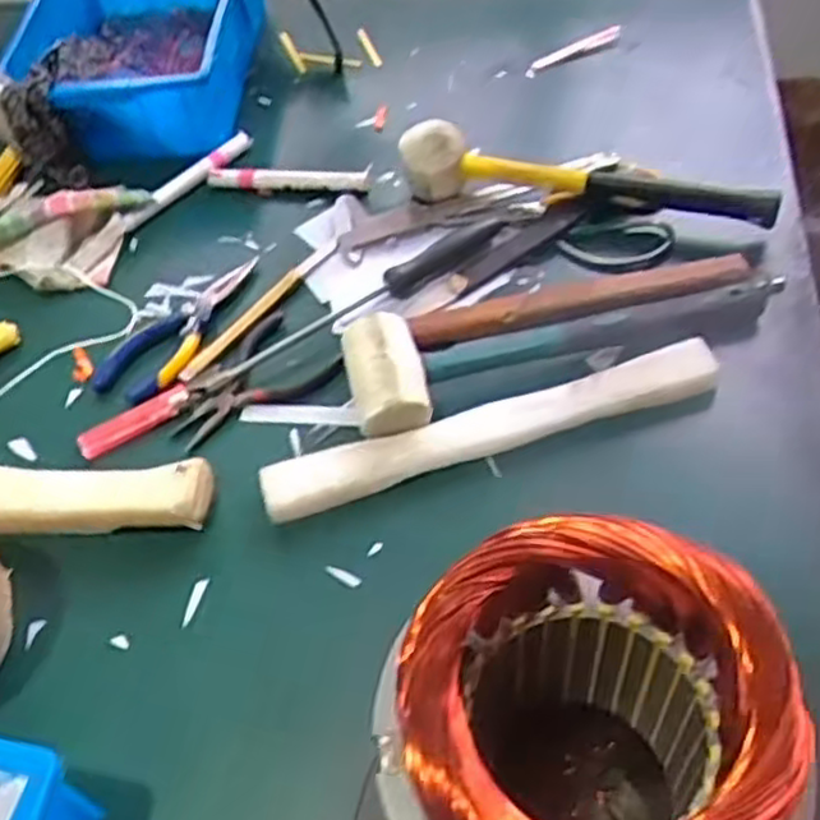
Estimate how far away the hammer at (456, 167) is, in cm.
67.5
